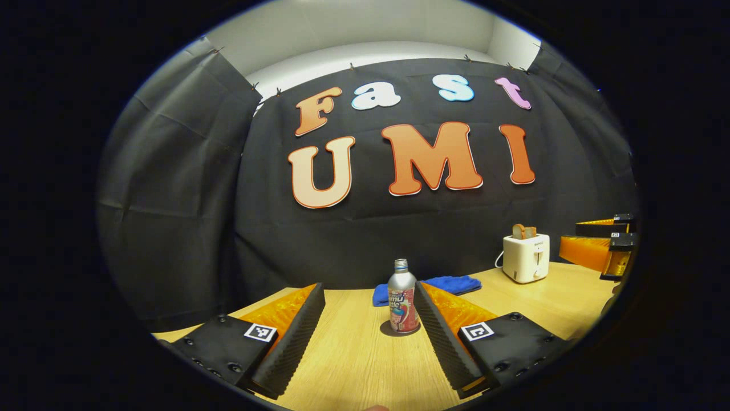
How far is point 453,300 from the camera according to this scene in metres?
0.10

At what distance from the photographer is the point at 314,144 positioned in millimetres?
718

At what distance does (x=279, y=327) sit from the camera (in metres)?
0.07

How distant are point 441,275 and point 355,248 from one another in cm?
33.8

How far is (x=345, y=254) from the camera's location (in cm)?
64.0

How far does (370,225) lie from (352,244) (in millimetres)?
101

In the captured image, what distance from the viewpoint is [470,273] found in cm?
57.6

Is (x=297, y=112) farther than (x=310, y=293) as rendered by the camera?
Yes

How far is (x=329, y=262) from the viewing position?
0.65 metres

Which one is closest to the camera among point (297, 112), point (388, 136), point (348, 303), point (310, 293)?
point (310, 293)

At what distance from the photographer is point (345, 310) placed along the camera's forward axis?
0.45 meters

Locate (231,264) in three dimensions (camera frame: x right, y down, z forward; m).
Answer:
(-0.593, 0.278, 0.621)

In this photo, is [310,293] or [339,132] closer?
[310,293]

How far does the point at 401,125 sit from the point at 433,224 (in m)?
0.43

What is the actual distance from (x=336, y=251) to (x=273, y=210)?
0.34m

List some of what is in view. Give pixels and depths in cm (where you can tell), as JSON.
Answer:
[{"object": "water bottle", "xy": [404, 300]}, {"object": "dark round coaster", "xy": [393, 330], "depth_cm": 30.6}]

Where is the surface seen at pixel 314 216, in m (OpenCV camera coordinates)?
(-0.186, 0.027, 0.665)

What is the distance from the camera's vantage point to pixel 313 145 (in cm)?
71.9
